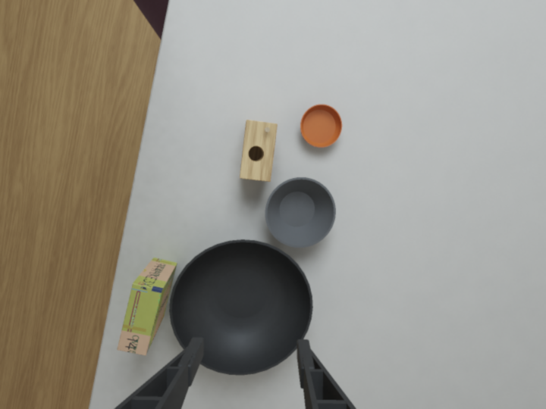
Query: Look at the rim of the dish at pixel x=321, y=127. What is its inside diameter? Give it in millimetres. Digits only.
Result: 49
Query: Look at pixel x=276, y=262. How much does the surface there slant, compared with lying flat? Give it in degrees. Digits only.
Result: 45
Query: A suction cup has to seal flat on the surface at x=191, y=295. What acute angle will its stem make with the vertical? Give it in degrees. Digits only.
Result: 44
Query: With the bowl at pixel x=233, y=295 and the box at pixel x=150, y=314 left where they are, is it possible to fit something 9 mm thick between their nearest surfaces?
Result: No.
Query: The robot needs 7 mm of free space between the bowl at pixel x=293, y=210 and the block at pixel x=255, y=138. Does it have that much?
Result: Yes.
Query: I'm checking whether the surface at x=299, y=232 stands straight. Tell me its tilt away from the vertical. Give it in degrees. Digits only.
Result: 36
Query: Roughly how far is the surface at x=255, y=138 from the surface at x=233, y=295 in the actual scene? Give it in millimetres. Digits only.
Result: 206
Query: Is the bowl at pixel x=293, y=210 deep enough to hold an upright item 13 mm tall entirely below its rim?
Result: Yes.
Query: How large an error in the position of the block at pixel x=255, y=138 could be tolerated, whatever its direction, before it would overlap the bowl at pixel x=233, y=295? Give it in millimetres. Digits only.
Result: 68
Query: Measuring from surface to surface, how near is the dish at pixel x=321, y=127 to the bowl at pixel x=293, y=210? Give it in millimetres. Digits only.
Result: 43
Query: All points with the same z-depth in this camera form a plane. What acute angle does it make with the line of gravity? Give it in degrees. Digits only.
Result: 80
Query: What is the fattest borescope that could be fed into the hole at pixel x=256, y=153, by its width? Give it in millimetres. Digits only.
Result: 17
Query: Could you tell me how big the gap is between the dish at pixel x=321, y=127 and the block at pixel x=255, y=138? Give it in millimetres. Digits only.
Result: 31
